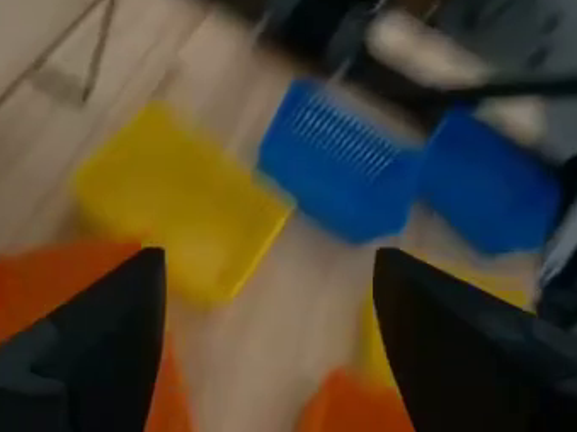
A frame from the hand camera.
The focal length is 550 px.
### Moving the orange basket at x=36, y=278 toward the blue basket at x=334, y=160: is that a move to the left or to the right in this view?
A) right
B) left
A

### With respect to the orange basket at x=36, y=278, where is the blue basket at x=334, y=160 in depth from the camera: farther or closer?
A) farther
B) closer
A

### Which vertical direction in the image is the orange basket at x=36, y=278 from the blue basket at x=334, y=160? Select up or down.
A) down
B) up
A

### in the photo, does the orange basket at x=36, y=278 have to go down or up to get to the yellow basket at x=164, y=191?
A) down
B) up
B

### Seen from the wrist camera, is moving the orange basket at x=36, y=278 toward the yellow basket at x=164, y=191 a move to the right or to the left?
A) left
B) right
B

